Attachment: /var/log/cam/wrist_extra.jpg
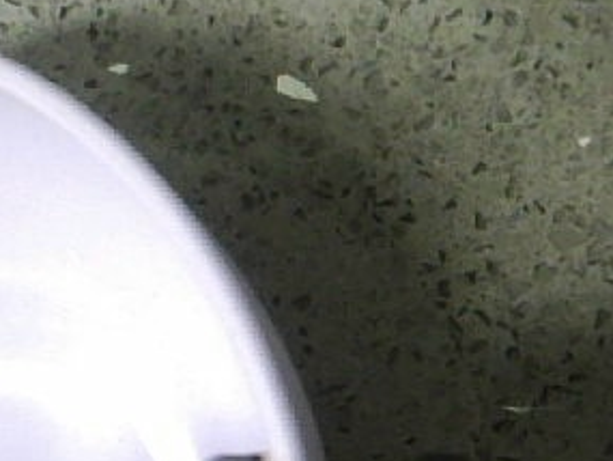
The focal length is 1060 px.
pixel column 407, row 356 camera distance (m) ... 0.16
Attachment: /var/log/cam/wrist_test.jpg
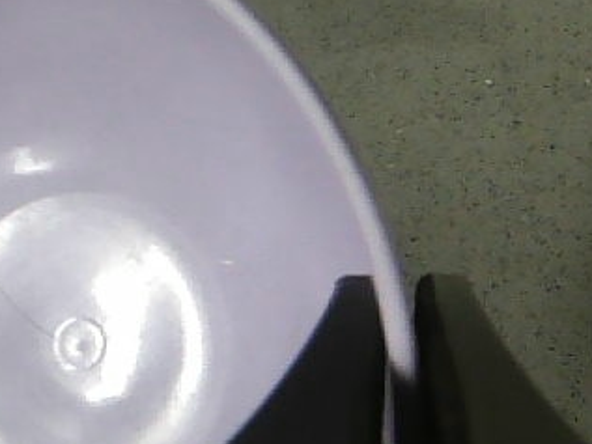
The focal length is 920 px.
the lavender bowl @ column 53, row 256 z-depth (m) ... 0.17
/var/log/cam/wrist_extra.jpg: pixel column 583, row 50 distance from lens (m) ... 0.15
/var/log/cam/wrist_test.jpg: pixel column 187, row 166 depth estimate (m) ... 0.16
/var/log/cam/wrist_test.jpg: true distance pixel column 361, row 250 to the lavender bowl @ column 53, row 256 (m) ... 0.07
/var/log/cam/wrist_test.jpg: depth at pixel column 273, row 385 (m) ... 0.16
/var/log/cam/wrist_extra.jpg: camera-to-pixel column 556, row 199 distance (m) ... 0.15
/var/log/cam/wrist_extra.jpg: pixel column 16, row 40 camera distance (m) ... 0.18
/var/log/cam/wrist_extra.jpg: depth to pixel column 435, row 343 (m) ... 0.15
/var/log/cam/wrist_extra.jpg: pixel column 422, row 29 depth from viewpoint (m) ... 0.16
